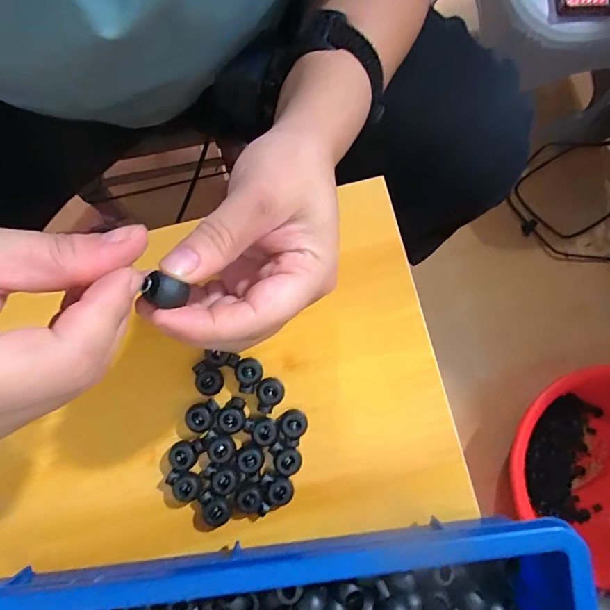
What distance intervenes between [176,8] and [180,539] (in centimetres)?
30.4

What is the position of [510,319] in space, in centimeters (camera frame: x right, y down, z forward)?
(42.2, 3.1, 88.6)

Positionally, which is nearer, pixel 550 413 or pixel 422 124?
pixel 422 124

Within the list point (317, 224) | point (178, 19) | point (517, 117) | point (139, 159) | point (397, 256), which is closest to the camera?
point (317, 224)

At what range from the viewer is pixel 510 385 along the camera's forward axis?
0.869m

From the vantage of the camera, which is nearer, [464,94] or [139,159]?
[464,94]

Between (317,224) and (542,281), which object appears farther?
(542,281)

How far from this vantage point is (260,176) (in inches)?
7.15

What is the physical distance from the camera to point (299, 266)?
182 millimetres

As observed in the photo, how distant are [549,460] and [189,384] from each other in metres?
0.758

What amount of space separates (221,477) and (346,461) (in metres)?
0.078

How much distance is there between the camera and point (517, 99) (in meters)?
0.342

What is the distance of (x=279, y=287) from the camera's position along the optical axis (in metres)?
0.178

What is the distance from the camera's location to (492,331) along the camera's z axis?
896 mm

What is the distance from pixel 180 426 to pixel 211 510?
0.055m

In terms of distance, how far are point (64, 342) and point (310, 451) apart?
183 millimetres

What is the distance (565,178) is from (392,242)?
803 mm

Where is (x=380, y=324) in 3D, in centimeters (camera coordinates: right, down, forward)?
(5.1, 1.3, 29.2)

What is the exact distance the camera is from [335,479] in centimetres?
26.9

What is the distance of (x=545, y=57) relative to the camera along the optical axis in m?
0.566

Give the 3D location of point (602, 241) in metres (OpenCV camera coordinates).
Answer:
(0.607, -0.130, 0.878)

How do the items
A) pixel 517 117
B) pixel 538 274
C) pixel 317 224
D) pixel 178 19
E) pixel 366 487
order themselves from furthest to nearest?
pixel 538 274 > pixel 517 117 > pixel 366 487 > pixel 178 19 > pixel 317 224

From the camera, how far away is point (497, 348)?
2.909 feet
